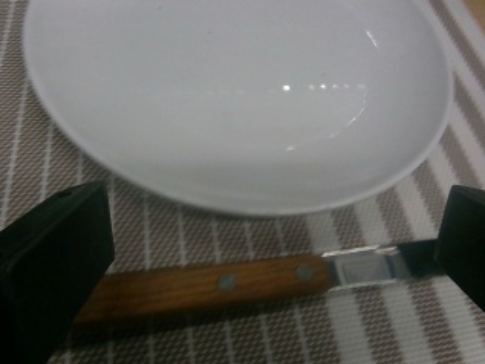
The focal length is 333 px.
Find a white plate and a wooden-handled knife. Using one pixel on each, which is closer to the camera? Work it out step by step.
White plate: pixel (225, 98), depth ~ 15.5 cm
Wooden-handled knife: pixel (225, 282), depth ~ 10.9 cm
Comparison: 10.9 < 15.5
Closer to the camera: wooden-handled knife
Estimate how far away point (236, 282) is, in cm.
10.9
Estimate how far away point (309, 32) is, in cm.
18.4
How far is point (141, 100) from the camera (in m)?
0.15
